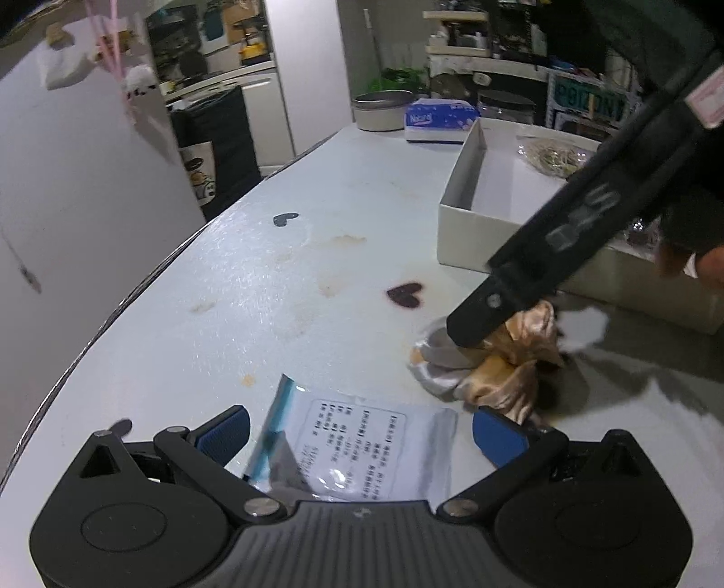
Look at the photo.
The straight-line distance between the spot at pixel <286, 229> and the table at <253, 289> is 89 millimeters.
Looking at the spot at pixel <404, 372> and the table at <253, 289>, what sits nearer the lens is the spot at pixel <404, 372>.
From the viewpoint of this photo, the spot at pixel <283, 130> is 1808 millimeters away.
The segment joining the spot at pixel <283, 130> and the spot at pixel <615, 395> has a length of 2184 millimeters.
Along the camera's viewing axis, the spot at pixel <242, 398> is 192 millimeters out.
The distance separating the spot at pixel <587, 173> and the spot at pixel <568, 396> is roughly 141 millimeters.
